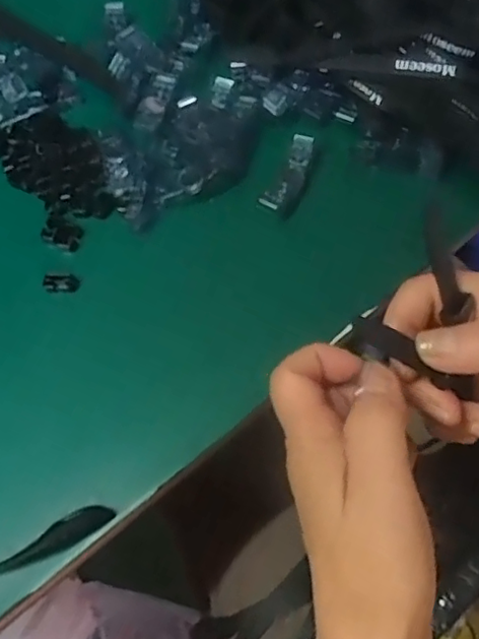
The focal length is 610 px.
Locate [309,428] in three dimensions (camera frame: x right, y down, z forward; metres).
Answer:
(0.028, 0.042, 0.245)

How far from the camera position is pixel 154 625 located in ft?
2.006

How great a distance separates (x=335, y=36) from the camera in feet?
1.300

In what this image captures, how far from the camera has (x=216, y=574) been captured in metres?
0.432

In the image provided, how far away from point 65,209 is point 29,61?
5.61 inches

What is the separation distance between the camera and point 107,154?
40.2cm

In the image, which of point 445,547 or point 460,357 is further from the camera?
point 445,547

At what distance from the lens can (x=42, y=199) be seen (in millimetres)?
392

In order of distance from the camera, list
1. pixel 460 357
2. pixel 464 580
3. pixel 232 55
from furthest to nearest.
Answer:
pixel 232 55
pixel 464 580
pixel 460 357

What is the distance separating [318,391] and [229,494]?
20.7 centimetres

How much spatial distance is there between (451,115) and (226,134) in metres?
0.148

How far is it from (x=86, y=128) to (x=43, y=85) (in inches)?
2.14

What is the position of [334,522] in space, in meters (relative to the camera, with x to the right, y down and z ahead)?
(0.035, 0.071, 0.223)

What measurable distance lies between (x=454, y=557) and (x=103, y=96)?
0.388 m

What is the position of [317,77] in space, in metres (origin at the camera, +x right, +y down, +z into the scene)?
(0.053, -0.166, 0.399)

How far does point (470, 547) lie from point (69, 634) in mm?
668

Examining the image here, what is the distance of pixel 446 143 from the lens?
1.229ft

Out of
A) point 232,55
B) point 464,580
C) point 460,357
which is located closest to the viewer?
point 460,357

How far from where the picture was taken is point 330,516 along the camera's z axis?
225 millimetres

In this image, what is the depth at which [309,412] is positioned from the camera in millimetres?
249

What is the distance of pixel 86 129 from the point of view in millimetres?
414

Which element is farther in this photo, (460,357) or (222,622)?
(222,622)

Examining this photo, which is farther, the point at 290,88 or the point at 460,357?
the point at 290,88
